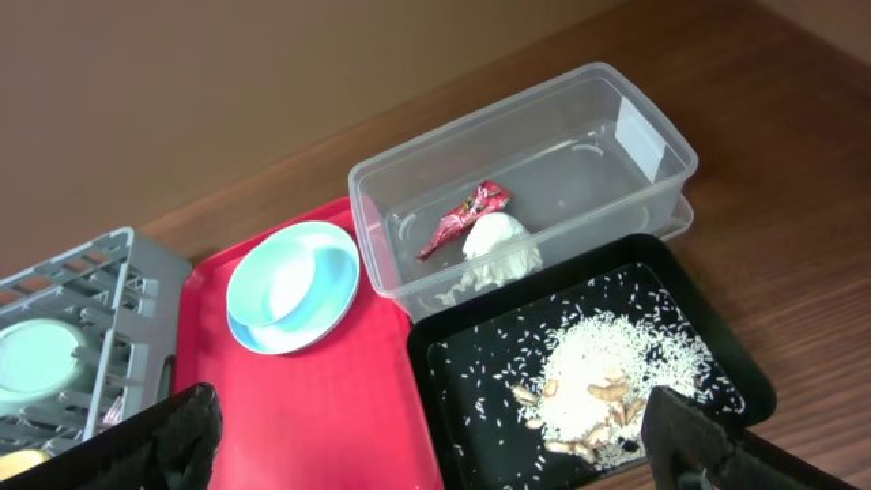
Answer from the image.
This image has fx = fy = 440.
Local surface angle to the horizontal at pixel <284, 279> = 3 degrees
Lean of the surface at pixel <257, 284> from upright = 65 degrees
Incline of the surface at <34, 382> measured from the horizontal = 40 degrees
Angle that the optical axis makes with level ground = 53 degrees
